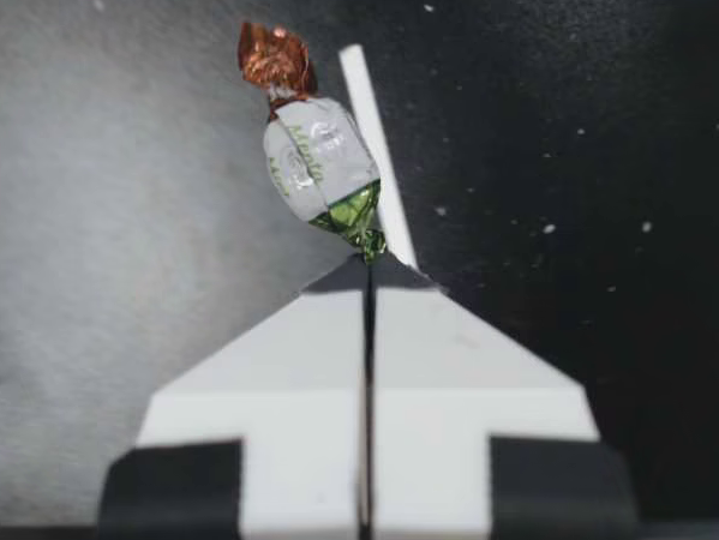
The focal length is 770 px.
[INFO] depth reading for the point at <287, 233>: 0.341 m
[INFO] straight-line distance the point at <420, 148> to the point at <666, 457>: 0.165 m
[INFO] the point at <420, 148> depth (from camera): 0.330 m
